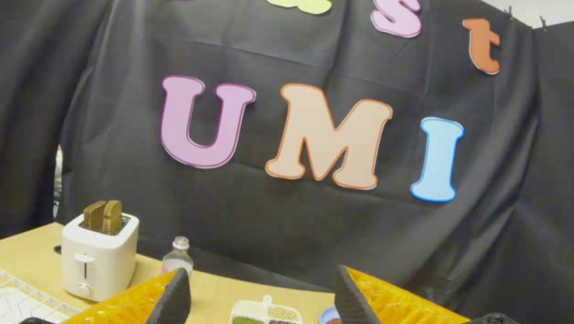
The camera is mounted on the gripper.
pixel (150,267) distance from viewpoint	69.0 cm
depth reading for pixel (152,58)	91.8 cm
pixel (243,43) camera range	93.4 cm
